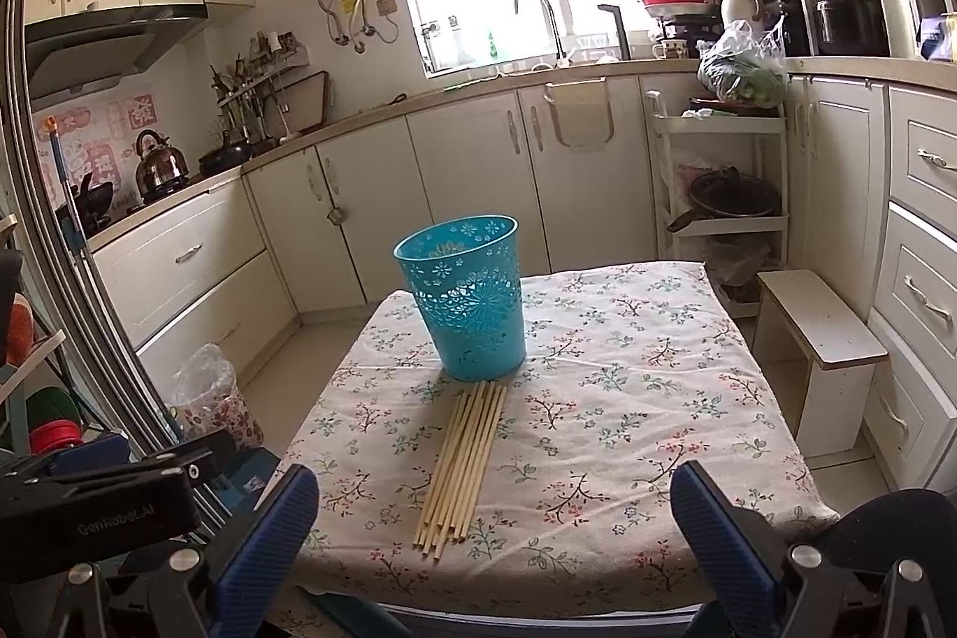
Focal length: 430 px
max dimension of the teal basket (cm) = 19.3
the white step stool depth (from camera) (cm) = 73.3
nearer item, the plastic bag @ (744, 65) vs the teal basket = teal basket
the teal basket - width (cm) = 11.0
